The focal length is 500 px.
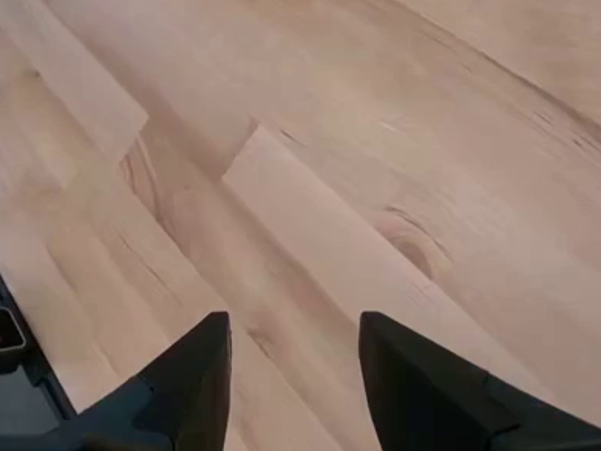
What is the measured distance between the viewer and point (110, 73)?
35.8cm

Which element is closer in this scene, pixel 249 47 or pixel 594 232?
pixel 594 232

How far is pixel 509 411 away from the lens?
65 mm

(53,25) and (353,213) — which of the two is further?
(53,25)

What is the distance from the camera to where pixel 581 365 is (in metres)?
0.21

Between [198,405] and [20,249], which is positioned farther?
[20,249]

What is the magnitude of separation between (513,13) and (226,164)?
0.16m

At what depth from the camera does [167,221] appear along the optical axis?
0.32 meters

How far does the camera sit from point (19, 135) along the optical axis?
1.328ft

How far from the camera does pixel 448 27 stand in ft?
0.81

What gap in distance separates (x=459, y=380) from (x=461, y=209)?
0.17m

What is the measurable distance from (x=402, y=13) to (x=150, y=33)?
0.18 m

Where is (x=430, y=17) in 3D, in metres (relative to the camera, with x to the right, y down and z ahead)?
(0.062, -0.101, 0.252)

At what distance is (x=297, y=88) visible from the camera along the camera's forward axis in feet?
0.93

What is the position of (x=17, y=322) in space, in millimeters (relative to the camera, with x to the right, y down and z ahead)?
(-223, 76, 370)

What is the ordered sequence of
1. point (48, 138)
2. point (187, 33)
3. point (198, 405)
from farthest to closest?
point (48, 138) → point (187, 33) → point (198, 405)

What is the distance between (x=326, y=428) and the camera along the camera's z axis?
0.25 metres

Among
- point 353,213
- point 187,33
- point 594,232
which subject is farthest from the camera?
point 187,33

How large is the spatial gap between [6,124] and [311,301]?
330 mm

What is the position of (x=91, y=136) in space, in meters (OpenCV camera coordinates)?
(-0.155, -0.066, 0.360)

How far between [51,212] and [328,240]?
0.779 ft

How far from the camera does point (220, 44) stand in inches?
12.29

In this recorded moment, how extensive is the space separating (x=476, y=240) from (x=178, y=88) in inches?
8.18
